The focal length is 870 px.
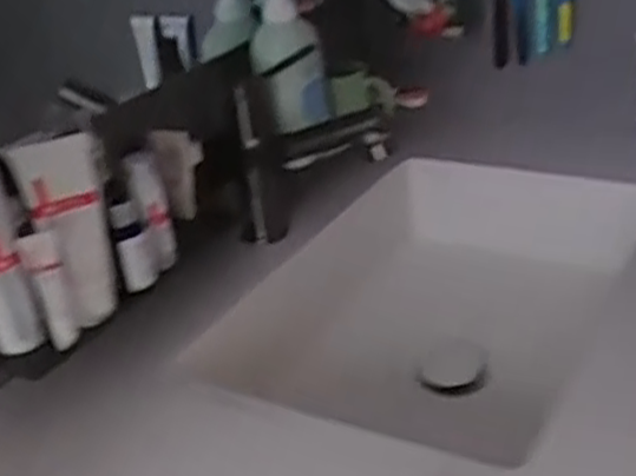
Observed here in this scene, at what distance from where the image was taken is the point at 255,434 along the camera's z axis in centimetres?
71.0

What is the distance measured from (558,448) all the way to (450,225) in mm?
334

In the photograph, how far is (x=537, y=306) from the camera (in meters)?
1.111

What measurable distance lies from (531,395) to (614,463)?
0.337 m

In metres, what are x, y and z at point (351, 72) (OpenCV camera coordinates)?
(0.038, -0.193, 1.013)

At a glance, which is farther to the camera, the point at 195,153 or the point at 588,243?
the point at 588,243

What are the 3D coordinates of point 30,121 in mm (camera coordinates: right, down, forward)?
(-498, -201, 1524)

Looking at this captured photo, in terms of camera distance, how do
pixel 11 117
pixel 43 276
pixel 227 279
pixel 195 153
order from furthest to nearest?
pixel 11 117
pixel 227 279
pixel 195 153
pixel 43 276

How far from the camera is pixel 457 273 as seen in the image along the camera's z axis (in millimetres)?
1147

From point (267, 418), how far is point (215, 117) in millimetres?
340

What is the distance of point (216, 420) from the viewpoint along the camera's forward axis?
0.722 m

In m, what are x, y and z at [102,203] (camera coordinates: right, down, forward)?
(-0.176, -0.028, 0.717)

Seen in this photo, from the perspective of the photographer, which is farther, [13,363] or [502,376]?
[502,376]

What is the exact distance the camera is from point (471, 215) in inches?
41.70

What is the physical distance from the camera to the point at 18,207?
693 millimetres

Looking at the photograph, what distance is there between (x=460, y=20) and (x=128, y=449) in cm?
64.3

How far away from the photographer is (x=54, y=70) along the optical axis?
1429 mm

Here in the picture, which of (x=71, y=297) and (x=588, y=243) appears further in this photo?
(x=588, y=243)

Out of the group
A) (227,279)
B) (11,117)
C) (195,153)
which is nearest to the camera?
(195,153)

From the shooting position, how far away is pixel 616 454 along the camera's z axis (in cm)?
127.4

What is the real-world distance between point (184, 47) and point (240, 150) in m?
0.566

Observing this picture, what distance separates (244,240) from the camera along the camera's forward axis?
0.968 m

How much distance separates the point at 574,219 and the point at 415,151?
8.43 inches
